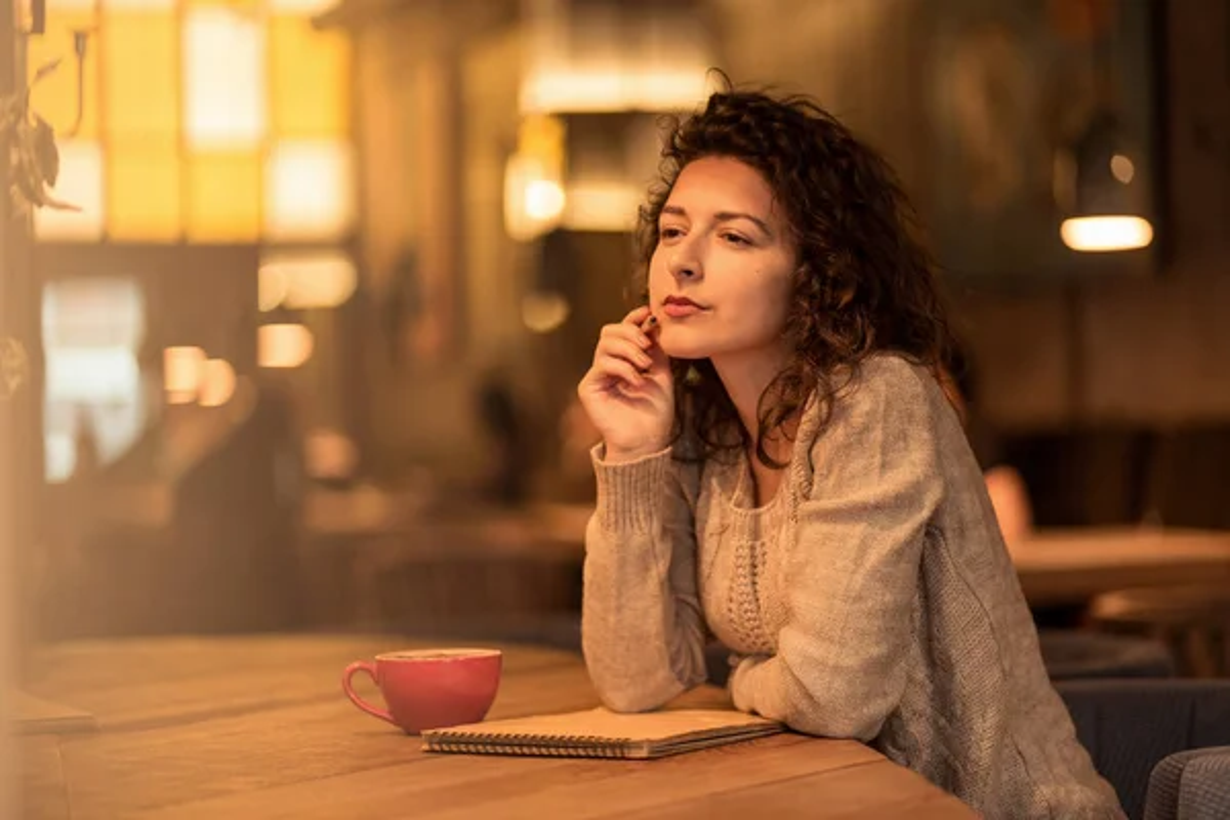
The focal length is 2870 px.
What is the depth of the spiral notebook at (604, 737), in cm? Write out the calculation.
Edge pixels: (421, 735), (780, 732)
True span: about 25.2 cm
Apparent span = sqrt((780 - 421)^2 + (735 - 732)^2) = 359 px
Depth = focal length * true span / apparent span = 2870 * 25.2 / 359 = 201.5 cm
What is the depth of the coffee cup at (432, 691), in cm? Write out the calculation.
Edge pixels: (343, 690), (501, 679)
True span: about 11.7 cm
Apparent span = sqrt((501 - 343)^2 + (690 - 679)^2) = 158 px
Depth = focal length * true span / apparent span = 2870 * 11.7 / 158 = 212.5 cm
